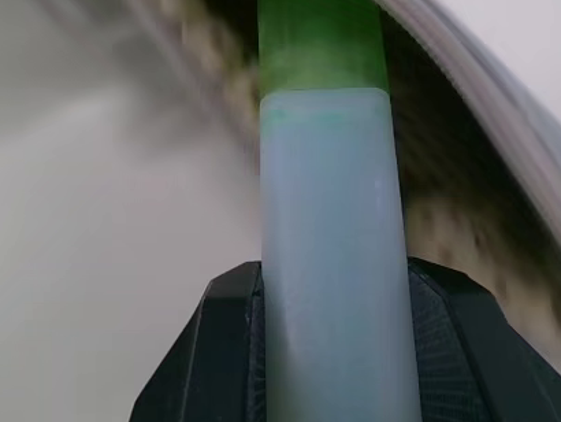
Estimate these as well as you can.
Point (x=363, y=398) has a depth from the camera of 8 cm.
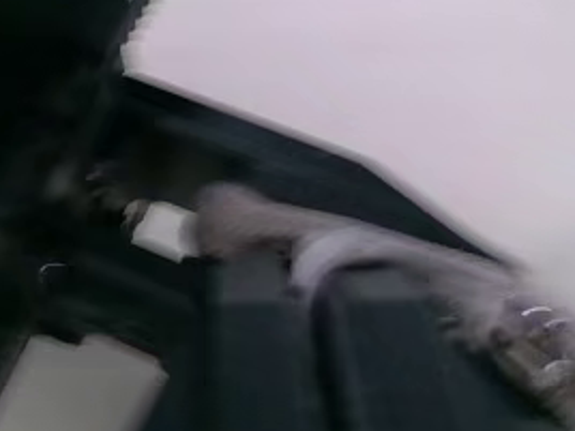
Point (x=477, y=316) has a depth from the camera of 9 cm.
